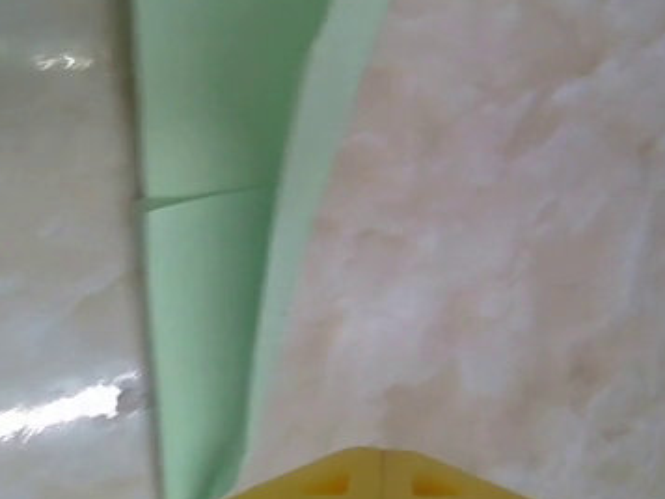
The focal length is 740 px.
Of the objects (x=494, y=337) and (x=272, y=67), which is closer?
(x=272, y=67)

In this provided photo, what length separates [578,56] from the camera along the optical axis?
8.63 inches

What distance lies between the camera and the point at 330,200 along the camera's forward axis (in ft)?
0.588

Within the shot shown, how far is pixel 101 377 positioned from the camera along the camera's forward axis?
0.516 feet

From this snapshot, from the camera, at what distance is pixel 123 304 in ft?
0.512

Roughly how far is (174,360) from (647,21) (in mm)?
185

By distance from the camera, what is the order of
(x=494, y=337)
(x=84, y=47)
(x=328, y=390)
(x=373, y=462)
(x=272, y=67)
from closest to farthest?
(x=373, y=462), (x=84, y=47), (x=272, y=67), (x=328, y=390), (x=494, y=337)

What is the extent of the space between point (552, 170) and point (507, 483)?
111mm

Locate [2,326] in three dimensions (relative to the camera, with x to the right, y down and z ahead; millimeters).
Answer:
(-62, 15, 143)

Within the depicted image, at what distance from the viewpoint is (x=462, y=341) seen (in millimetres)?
222

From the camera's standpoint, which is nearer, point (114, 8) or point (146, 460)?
point (114, 8)

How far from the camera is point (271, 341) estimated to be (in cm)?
18.0

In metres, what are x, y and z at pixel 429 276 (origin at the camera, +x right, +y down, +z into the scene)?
(0.027, 0.008, 0.206)

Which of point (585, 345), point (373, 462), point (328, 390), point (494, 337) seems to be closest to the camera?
point (373, 462)

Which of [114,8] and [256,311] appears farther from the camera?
[256,311]

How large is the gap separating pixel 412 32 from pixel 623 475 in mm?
221

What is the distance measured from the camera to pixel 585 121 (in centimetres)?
22.9

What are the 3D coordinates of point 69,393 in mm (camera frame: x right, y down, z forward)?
(-54, 30, 155)

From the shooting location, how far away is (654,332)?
0.953ft

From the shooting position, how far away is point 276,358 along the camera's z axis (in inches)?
7.20

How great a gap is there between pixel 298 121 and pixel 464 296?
0.080 meters

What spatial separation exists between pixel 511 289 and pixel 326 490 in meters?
0.159

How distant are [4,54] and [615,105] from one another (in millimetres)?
186
